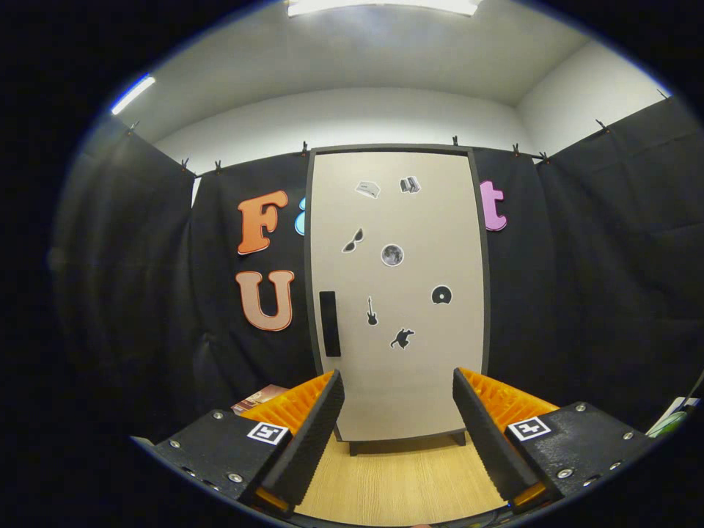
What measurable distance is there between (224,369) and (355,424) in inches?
37.01

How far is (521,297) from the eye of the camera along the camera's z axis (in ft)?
3.277

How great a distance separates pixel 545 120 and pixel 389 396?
81.43 inches

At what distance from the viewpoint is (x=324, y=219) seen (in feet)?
1.635

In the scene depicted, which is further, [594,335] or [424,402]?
[594,335]

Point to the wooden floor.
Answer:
(400,477)

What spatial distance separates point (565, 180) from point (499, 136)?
2.725 ft

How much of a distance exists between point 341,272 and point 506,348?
108.9cm

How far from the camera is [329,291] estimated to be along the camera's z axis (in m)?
0.479

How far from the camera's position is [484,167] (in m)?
1.055

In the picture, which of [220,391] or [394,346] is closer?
[394,346]

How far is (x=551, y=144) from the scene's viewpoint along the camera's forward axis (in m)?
1.003

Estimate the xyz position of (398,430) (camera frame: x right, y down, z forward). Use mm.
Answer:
(93, 488, 467)

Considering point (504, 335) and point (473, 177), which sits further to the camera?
point (504, 335)

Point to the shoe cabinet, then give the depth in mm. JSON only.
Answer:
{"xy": [398, 293], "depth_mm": 470}

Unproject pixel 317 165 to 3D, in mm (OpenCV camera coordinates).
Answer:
(-88, -258, 509)

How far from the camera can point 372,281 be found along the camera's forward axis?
478mm

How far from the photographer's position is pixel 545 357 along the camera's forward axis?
845 mm

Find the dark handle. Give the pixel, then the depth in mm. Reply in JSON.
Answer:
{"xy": [329, 323], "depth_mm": 472}

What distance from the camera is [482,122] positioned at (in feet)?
4.311
